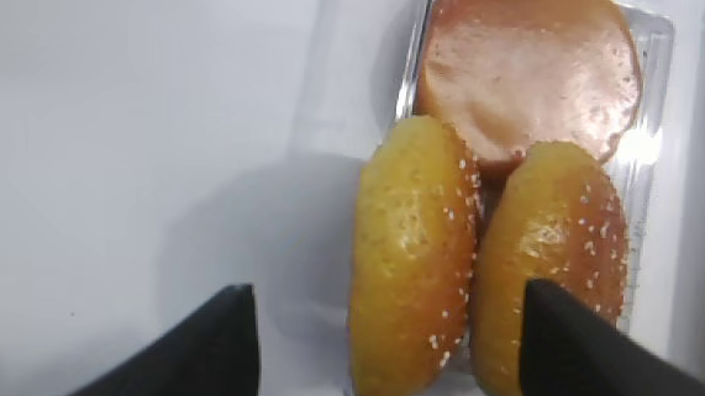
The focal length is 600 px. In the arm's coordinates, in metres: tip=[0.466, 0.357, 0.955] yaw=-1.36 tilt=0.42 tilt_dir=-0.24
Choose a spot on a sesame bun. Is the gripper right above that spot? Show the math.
Sesame bun: at (557, 227)
Where the gripper would land: (357, 313)
Error right in the image ≈ 0.063 m
Error up in the image ≈ 0.021 m
Image right, in the arm's axes = (cos(yaw), sin(yaw)) = (cos(-1.36), sin(-1.36)) = (0.209, -0.978)
Image up, in the arm's axes = (-sin(yaw), cos(yaw)) = (0.978, 0.209)
Move = error right × image right + error up × image up = 0.063 × (0.209, -0.978) + 0.021 × (0.978, 0.209) = (0.034, -0.057) m
New position = tip + move = (0.466, 0.357) + (0.034, -0.057) = (0.500, 0.300) m
Distance to move = √(0.034² + (-0.057)²) = 0.066 m
Lined up (within 0.02 m)? 0.066 ≥ 0.02, so no
